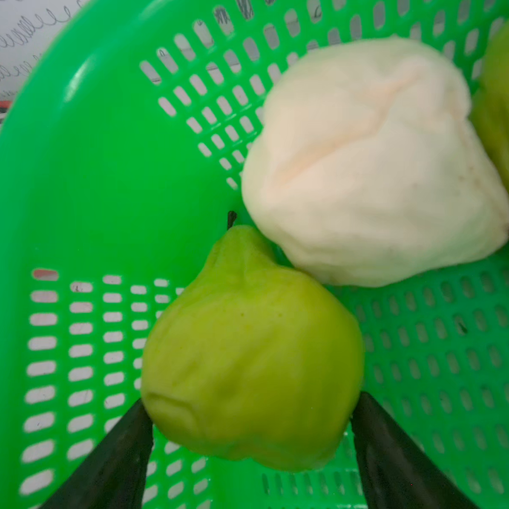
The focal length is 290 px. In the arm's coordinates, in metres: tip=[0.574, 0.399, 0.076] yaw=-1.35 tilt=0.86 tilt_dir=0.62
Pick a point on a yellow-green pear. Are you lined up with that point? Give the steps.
Yellow-green pear: at (251, 365)
Where the gripper would land if it went straight down: (251, 411)
Gap right in the image: about 0.011 m
Gap up in the image: about 0.015 m
Image right, in the arm's axes = (cos(yaw), sin(yaw)) = (cos(-1.35), sin(-1.35)) = (0.219, -0.976)
Image up, in the arm's axes = (-sin(yaw), cos(yaw)) = (0.976, 0.219)
Move = gap right * image right + gap up * image up = 0.011 * (0.219, -0.976) + 0.015 * (0.976, 0.219) = (0.017, -0.007) m
Goal = tip + move = (0.574, 0.399) + (0.017, -0.007) = (0.591, 0.392) m
Distance to move = sqrt(0.017^2 + (-0.007)^2) = 0.018 m
Lined up (within 0.02 m)? 0.018 < 0.02, so yes
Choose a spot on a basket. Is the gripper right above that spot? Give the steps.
Basket: at (66, 219)
Where the gripper would land if it went straight down: (251, 411)
Gap right in the image: about -0.060 m
Gap up in the image: about 0.061 m
Image right, in the arm's axes = (cos(yaw), sin(yaw)) = (cos(-1.35), sin(-1.35)) = (0.219, -0.976)
Image up, in the arm's axes = (-sin(yaw), cos(yaw)) = (0.976, 0.219)
Move = gap right * image right + gap up * image up = -0.060 * (0.219, -0.976) + 0.061 * (0.976, 0.219) = (0.046, 0.072) m
Goal = tip + move = (0.574, 0.399) + (0.046, 0.072) = (0.620, 0.471) m
Distance to move = sqrt(0.046^2 + 0.072^2) = 0.085 m
Lined up (within 0.02 m)? 0.085 >= 0.02, so no
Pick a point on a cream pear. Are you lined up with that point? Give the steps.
Cream pear: at (371, 166)
Where the gripper would land if it went straight down: (251, 411)
Gap right in the image: about 0.044 m
Gap up in the image: about 0.060 m
Image right, in the arm's axes = (cos(yaw), sin(yaw)) = (cos(-1.35), sin(-1.35)) = (0.219, -0.976)
Image up, in the arm's axes = (-sin(yaw), cos(yaw)) = (0.976, 0.219)
Move = gap right * image right + gap up * image up = 0.044 * (0.219, -0.976) + 0.060 * (0.976, 0.219) = (0.068, -0.030) m
Goal = tip + move = (0.574, 0.399) + (0.068, -0.030) = (0.642, 0.369) m
Distance to move = sqrt(0.068^2 + (-0.030)^2) = 0.074 m
Lined up (within 0.02 m)? 0.074 >= 0.02, so no
